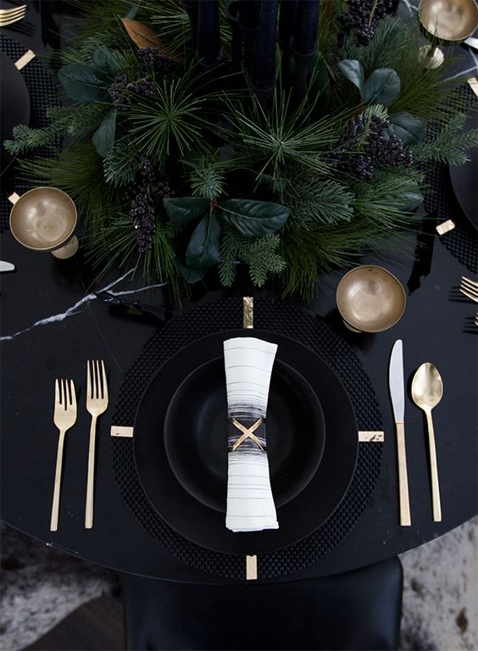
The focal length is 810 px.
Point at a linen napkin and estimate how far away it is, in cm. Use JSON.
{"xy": [247, 435], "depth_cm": 96.3}
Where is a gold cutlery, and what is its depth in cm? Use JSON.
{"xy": [400, 427], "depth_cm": 104.5}
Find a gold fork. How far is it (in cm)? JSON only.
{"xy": [95, 410], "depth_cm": 104.8}
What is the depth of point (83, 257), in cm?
109.2
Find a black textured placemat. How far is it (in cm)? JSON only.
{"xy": [302, 334], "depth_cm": 106.2}
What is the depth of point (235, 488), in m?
0.950
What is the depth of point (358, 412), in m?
1.046
